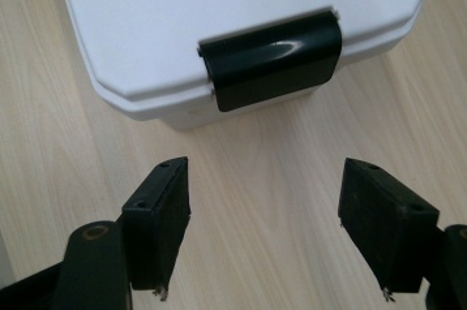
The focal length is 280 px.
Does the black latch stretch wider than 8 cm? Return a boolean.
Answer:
false
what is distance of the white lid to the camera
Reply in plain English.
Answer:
The white lid is at a depth of 13.3 cm.
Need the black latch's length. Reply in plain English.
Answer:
The overall length of the black latch works out to 6.7 cm.
